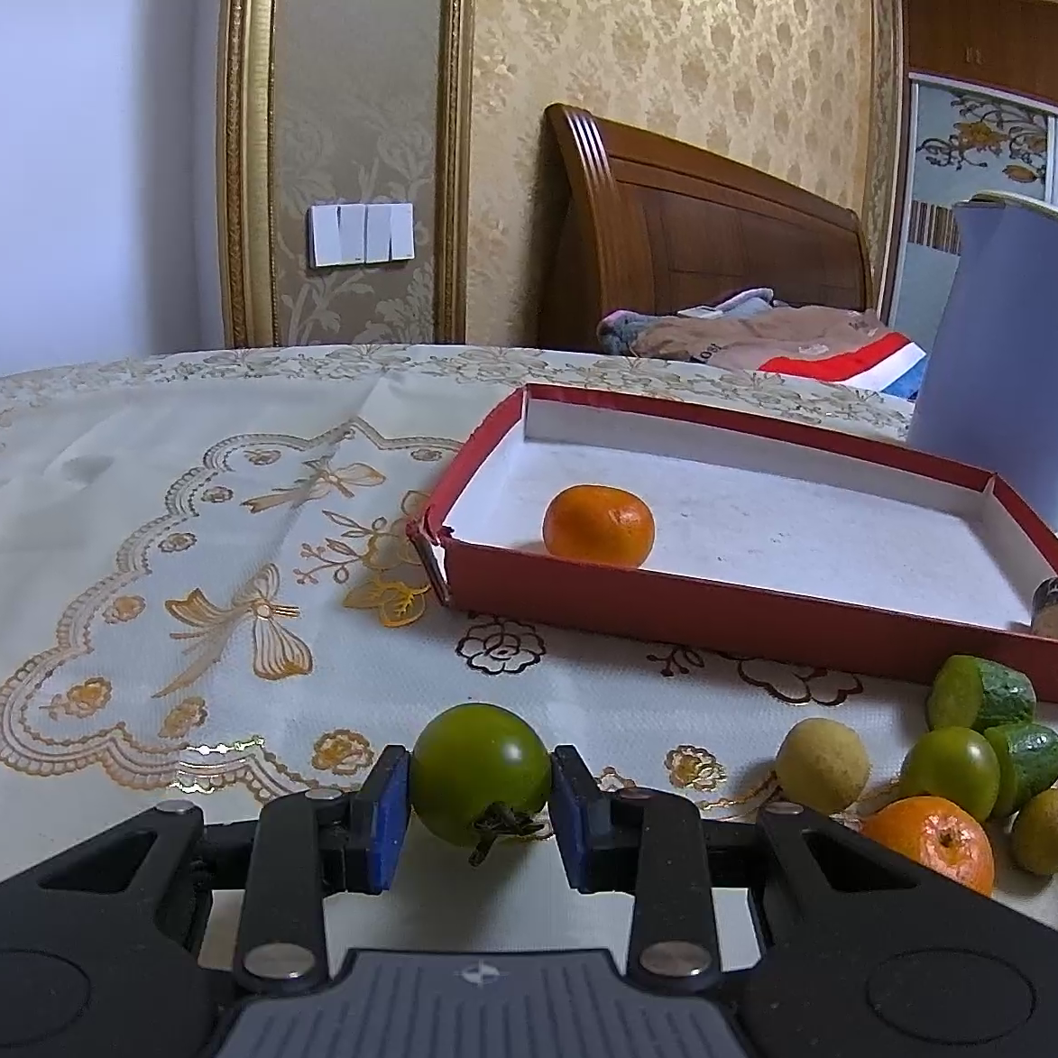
<question>Could you tell me the width of the green tomato near (x=477, y=763) in centimeters? Digits only.</question>
<answer>3.0</answer>
<question>Report the depth value at the wooden headboard. Answer in centimeters. Digits only.</question>
<answer>122.0</answer>
<question>Next, the distance between the green tomato near (x=477, y=763) and the orange near (x=593, y=523). Answer in centimeters. Digits only.</question>
<answer>14.2</answer>
